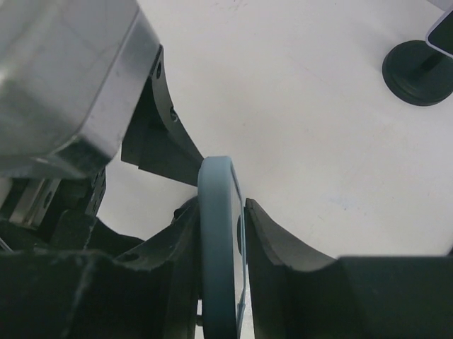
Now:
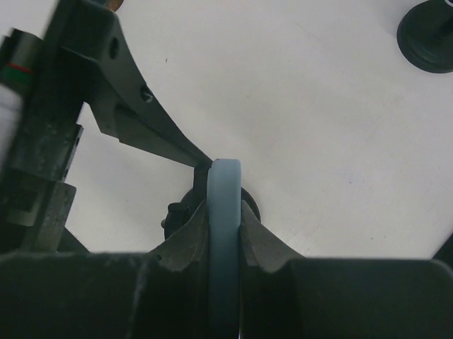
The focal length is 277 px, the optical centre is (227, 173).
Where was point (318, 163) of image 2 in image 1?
[314, 190]
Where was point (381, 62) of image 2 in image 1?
[370, 94]
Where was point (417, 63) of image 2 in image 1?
[403, 97]
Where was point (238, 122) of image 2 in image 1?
[235, 148]
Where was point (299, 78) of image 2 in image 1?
[293, 107]
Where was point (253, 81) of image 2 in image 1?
[249, 109]
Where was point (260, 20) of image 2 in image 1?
[256, 52]
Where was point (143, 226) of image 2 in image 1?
hidden
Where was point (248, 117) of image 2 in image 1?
[245, 144]
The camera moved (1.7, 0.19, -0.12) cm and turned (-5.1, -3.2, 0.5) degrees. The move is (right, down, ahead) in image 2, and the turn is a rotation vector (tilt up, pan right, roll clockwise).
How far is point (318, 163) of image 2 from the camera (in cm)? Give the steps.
In image 1: (314, 190)
Lens distortion: small
With the camera's turn undone = (314, 190) rotated by (5.1, 3.2, -0.5) degrees = (331, 165)
Parallax in x = 331 - 318 = 13 px
Pixels from centre = 331 - 227 = 104 px
Depth = (focal length * move right - pixels from centre * move ahead) / parallax = (277 * 1.7 - 104 * (-0.12)) / 13 = (470.9 - (-12.48)) / 13 = 483.38 / 13 = 37.2 cm
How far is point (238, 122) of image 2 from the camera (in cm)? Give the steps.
In image 1: (235, 148)
Lens distortion: small
With the camera's turn undone = (235, 148) rotated by (5.1, 3.2, -0.5) degrees = (250, 123)
Parallax in x = 250 - 238 = 12 px
Pixels from centre = 250 - 227 = 23 px
Depth = (focal length * move right - pixels from centre * move ahead) / parallax = (277 * 1.7 - 23 * (-0.12)) / 12 = (470.9 - (-2.76)) / 12 = 473.66 / 12 = 39.5 cm
